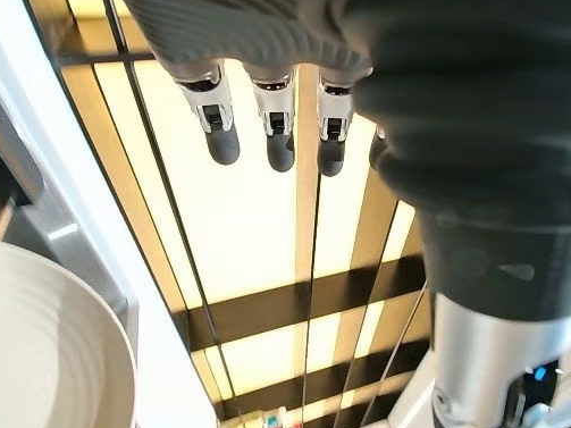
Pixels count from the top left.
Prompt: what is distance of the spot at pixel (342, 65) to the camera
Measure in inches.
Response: 3.6 in

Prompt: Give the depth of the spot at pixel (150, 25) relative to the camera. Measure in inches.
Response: 3.3 in

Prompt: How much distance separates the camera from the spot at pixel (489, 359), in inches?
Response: 2.5 in

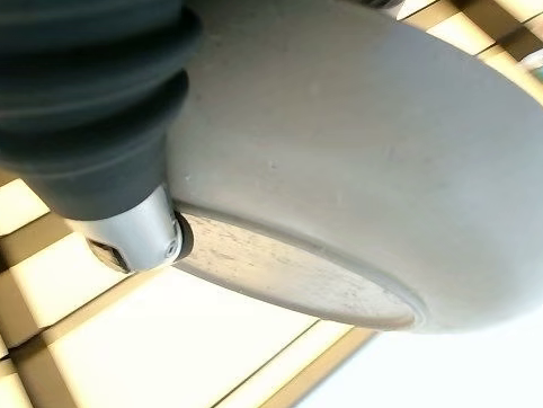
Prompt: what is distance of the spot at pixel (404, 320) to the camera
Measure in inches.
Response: 6.0 in

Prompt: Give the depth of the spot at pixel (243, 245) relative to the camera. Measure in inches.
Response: 5.6 in

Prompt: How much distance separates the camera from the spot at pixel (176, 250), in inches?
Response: 4.3 in

